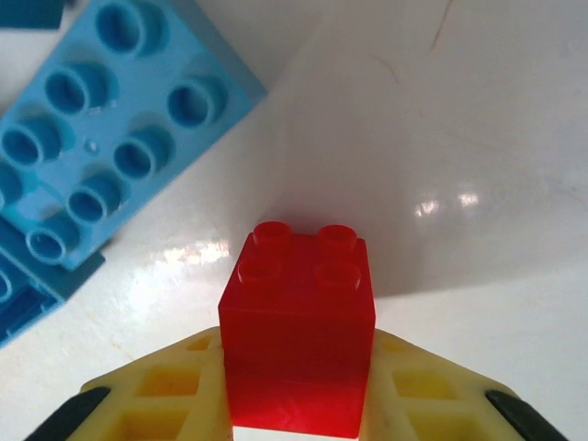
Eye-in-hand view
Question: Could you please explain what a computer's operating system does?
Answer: It manages the computer's hardware and lets other programs run.

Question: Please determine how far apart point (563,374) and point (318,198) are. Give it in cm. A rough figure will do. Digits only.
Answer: 10

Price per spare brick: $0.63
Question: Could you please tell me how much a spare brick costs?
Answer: A spare brick costs $0.63.

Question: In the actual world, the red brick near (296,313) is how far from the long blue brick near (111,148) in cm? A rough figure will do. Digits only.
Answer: 5

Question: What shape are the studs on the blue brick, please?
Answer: They are round, hollow cylinders.

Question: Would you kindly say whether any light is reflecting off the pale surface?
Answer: Yes, there are bright spots of reflected light on the glossy surface.

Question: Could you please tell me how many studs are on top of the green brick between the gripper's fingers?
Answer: That brick is red, with four studs.

